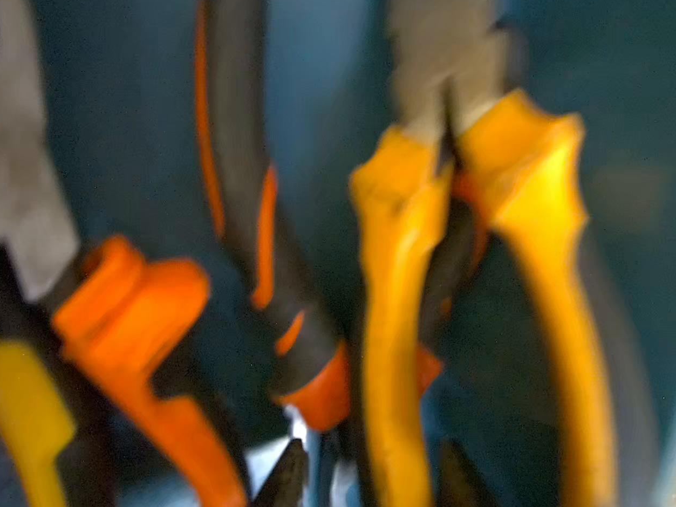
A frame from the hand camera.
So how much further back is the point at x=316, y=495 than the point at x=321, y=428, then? 0.021 meters
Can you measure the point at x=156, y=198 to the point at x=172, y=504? 0.070 meters
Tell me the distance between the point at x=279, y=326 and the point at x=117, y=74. 0.054 meters
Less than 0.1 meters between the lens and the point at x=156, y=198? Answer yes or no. yes
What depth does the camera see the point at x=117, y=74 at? 0.071 meters
